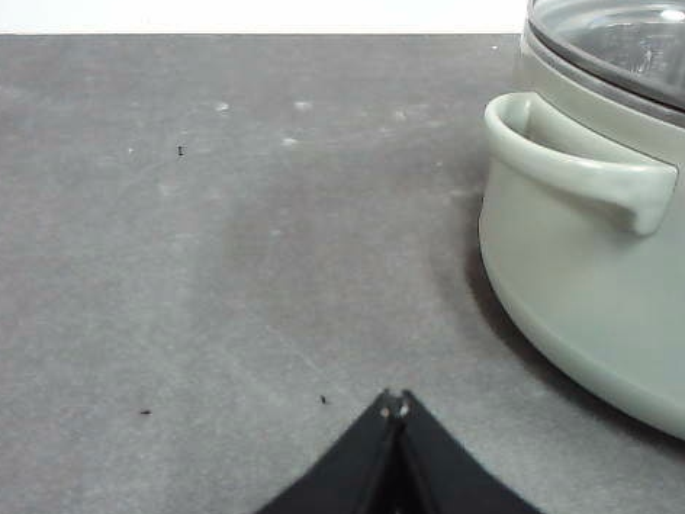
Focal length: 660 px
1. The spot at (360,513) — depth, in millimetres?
85 mm
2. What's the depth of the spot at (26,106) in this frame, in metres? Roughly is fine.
0.52 m
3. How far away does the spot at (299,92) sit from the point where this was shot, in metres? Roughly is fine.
0.57 m
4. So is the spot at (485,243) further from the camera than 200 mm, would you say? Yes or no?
yes
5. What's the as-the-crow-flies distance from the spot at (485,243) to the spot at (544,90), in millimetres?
88 mm
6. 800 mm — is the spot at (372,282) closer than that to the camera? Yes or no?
yes
